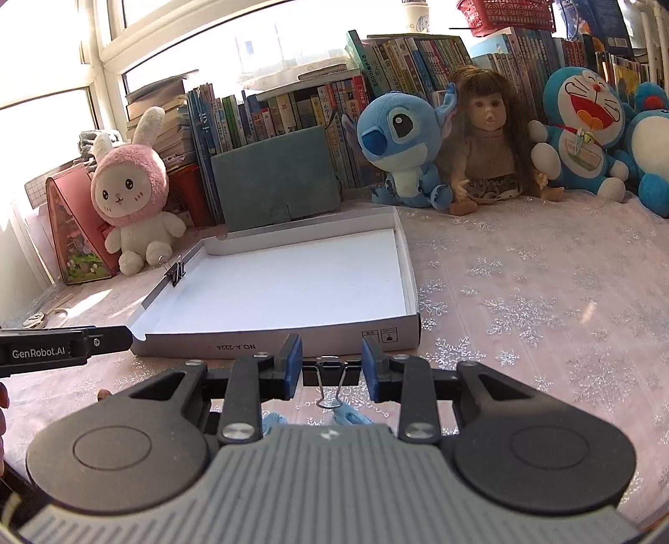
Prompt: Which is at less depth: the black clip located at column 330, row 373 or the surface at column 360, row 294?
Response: The black clip located at column 330, row 373.

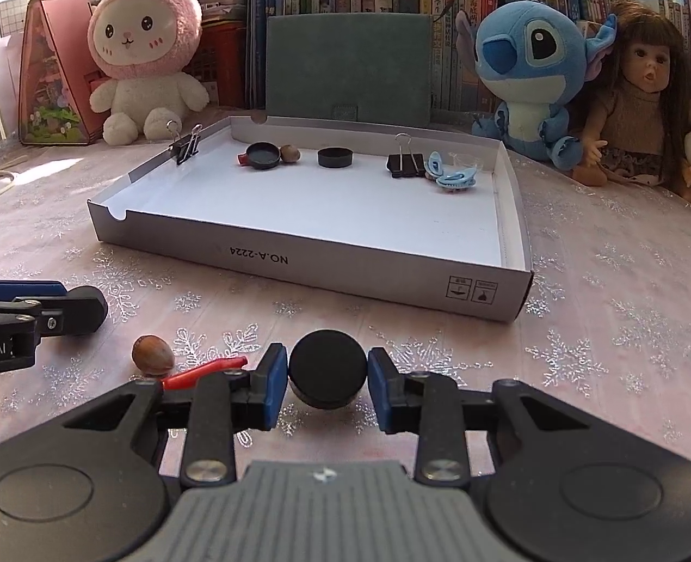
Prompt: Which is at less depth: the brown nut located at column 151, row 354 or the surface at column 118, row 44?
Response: The brown nut located at column 151, row 354.

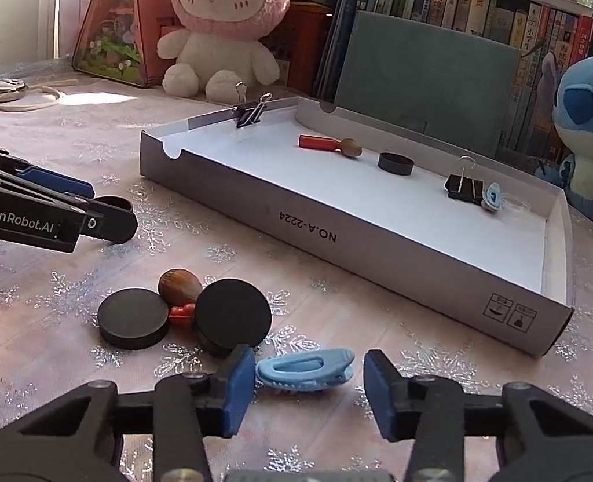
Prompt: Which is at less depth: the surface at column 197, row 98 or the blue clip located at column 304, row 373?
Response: The blue clip located at column 304, row 373.

